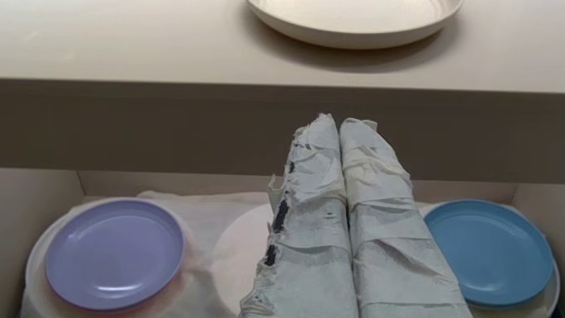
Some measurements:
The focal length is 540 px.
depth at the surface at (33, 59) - 43.7 cm.
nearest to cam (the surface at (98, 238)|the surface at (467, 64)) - The surface at (467, 64).
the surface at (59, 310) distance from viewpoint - 73.6 cm.
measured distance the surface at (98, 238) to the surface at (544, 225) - 70.8 cm.
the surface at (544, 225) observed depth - 85.1 cm.
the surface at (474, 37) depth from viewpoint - 46.6 cm.
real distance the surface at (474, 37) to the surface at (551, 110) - 9.6 cm.
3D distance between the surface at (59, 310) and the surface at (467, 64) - 61.8 cm.
